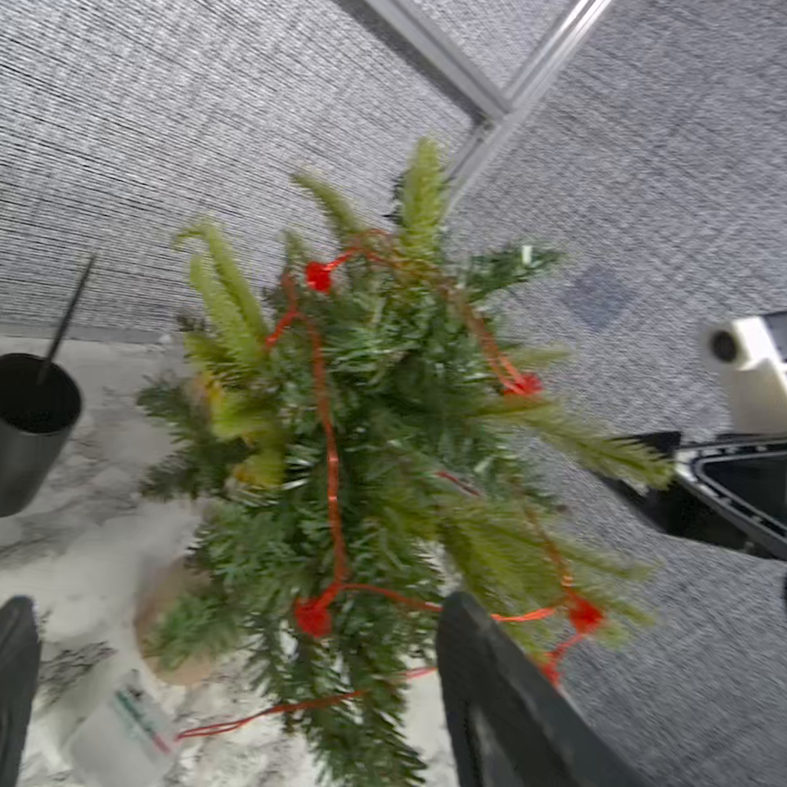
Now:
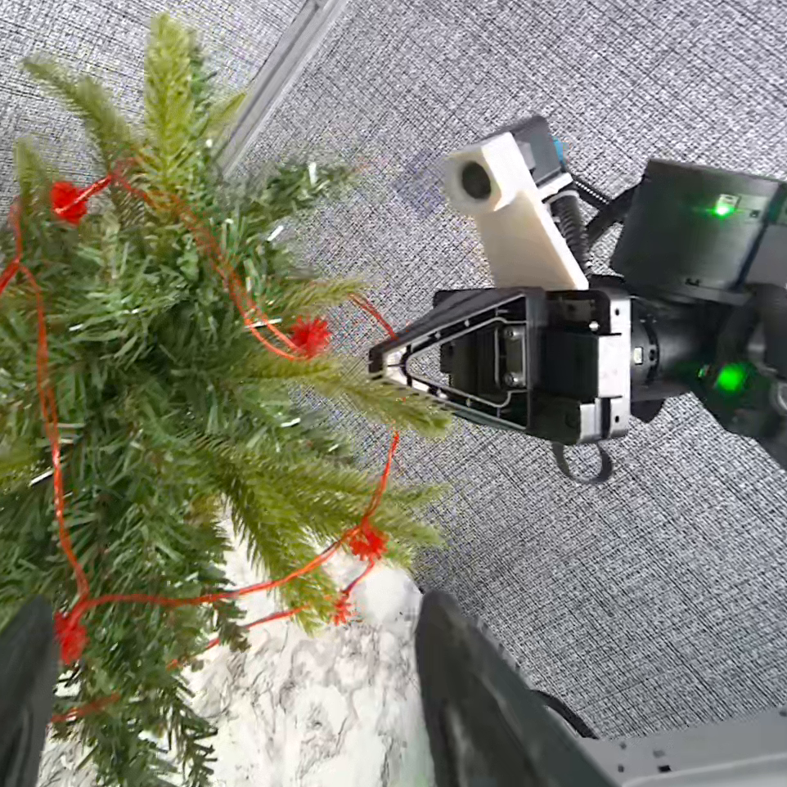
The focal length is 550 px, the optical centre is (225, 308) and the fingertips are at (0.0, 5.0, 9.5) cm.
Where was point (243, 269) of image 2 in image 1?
[468, 328]
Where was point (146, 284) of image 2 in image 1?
[388, 333]
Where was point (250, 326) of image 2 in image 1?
[474, 375]
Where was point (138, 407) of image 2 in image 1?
[385, 426]
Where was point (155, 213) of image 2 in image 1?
[400, 278]
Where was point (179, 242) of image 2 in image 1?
[417, 302]
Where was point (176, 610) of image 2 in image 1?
[411, 613]
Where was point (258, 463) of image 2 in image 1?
[469, 511]
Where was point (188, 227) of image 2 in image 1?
[427, 289]
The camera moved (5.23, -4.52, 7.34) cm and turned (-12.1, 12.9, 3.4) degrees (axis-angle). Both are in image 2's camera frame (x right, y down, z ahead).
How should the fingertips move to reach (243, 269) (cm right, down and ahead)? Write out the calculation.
In image 1: (468, 328)
Lens distortion: small
Without the rotation = (468, 328) rotated by (12.1, -12.9, -3.4) degrees = (331, 203)
Shift in x = 331 - 243 = 88 px
Pixels from centre = 331 - 225 = 106 px
Depth = (focal length * move right - pixels from centre * move ahead) / shift = (550 * 5.23 - 106 * 7.34) / 88 = (2876.5 - 778.04) / 88 = 2098.46 / 88 = 23.8 cm
Right of the camera = (x - centre x) * depth / focal length = (243 - 225) * 23.8 / 550 = 0.8 cm
Down from the camera = (y - centre y) * depth / focal length = (269 - 308) * 23.8 / 550 = -1.7 cm
Offset = (right, down, depth) - fingertips = (0.8, -1.7, 23.8) - (0.0, 5.0, 9.5) = (0.8, -6.7, 14.3) cm
If I closed now, would that point be between the fingertips? no
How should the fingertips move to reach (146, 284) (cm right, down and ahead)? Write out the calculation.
In image 1: (388, 333)
Lens distortion: small
Without the rotation = (388, 333) rotated by (12.1, -12.9, -3.4) degrees = (258, 211)
Shift in x = 258 - 146 = 112 px
Pixels from centre = 258 - 225 = 33 px
Depth = (focal length * move right - pixels from centre * move ahead) / shift = (550 * 5.23 - 33 * 7.34) / 112 = (2876.5 - 242.22) / 112 = 2634.28 / 112 = 23.5 cm
Right of the camera = (x - centre x) * depth / focal length = (146 - 225) * 23.5 / 550 = -3.4 cm
Down from the camera = (y - centre y) * depth / focal length = (284 - 308) * 23.5 / 550 = -1.0 cm
Offset = (right, down, depth) - fingertips = (-3.4, -1.0, 23.5) - (0.0, 5.0, 9.5) = (-3.4, -6.0, 14.0) cm
If I closed now, would that point be between the fingertips? no
